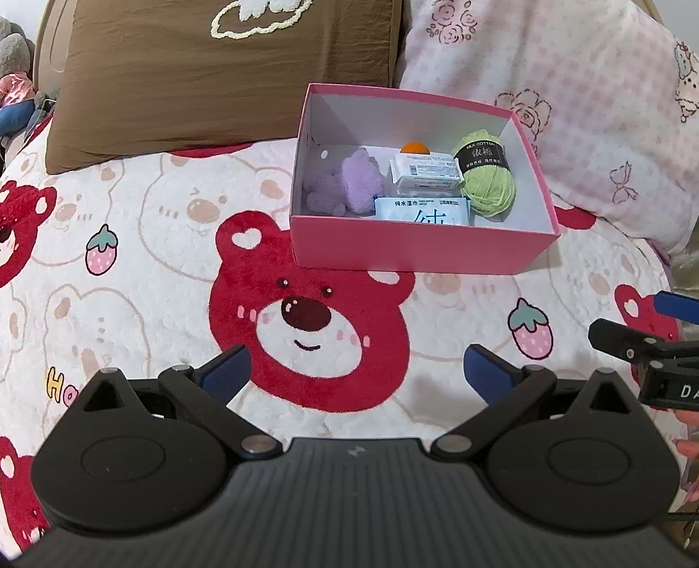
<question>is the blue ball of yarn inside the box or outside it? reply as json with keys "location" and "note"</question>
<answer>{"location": "inside the box", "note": "the yarn is light green, not blue"}</answer>
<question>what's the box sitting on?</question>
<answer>it's sitting on a soft blanket with a bear print, spread out in front of some pillows.</answer>
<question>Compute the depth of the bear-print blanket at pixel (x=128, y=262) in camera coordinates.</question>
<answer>approx. 0.36 metres</answer>
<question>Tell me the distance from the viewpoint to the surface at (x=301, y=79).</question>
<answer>approx. 0.37 metres</answer>
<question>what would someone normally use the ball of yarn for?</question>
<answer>it's normally used for knitting or crocheting things.</answer>
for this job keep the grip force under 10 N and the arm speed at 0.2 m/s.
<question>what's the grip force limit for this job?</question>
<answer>the grip force has to stay under 10 N.</answer>
